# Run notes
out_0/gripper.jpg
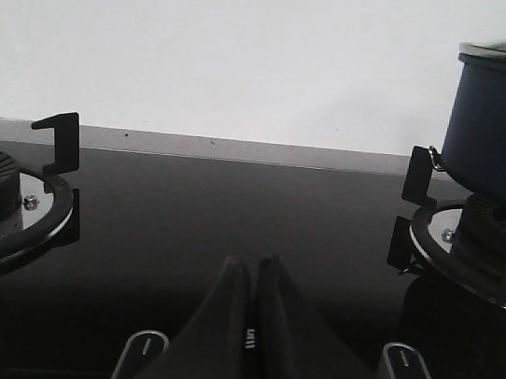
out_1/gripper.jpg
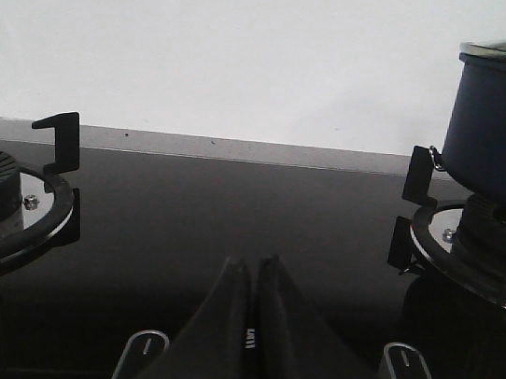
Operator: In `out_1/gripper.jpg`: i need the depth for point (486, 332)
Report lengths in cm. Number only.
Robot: 27.3
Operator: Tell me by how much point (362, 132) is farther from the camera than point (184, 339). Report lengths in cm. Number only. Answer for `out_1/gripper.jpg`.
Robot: 51.2
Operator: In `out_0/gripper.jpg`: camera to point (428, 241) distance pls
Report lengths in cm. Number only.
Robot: 35.1
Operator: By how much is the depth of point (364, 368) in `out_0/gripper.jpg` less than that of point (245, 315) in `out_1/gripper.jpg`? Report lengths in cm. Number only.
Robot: 2.1
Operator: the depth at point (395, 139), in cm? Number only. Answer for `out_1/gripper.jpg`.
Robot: 59.0
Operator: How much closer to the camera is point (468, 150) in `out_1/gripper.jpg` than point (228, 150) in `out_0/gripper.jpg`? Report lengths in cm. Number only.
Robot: 22.8
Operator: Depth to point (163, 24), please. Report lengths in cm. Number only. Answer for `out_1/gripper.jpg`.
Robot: 51.6
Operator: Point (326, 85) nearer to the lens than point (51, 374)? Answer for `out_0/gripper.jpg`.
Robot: No.
